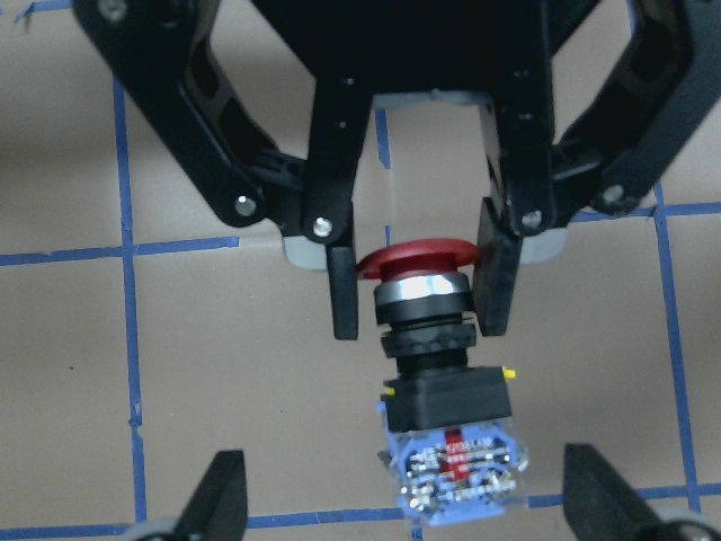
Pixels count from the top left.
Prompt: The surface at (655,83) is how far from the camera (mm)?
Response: 117 mm

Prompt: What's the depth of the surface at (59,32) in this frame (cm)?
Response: 48.6 cm

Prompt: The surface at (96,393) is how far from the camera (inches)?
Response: 18.2 in

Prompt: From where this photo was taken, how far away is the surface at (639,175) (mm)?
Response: 125 mm

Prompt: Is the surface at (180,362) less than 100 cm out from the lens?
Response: yes

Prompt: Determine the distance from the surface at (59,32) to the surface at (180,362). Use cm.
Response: 33.1 cm

